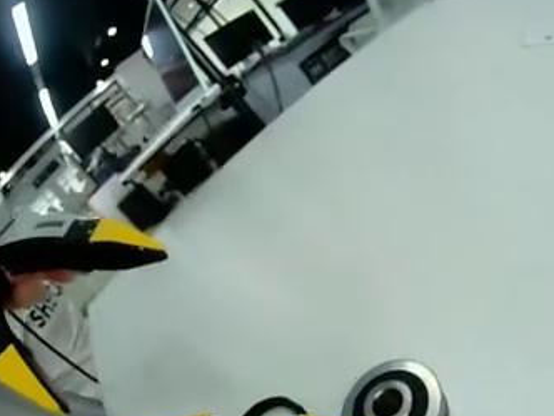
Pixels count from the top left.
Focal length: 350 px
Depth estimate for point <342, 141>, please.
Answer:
Approximately 391 mm.
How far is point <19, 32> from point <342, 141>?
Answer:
I'd say 2835 mm.
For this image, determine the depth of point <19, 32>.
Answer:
I'd estimate 1913 mm.
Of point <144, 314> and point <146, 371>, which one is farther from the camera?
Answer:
Point <144, 314>, it's more distant.
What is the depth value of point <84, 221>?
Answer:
195 mm.
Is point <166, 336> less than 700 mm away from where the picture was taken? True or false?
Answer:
True
